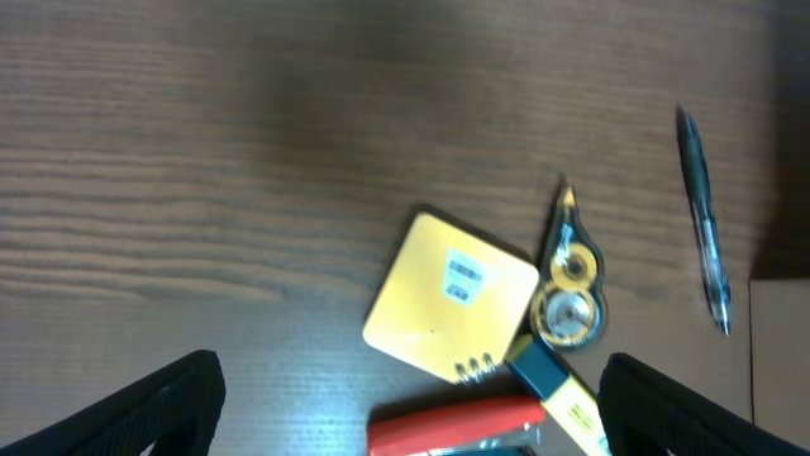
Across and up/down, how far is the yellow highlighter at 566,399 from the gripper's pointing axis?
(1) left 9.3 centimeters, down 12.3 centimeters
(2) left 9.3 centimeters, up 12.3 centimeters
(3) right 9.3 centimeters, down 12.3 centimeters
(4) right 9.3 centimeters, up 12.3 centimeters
3

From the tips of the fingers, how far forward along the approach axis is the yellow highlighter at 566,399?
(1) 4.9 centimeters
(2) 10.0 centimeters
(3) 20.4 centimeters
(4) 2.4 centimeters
2

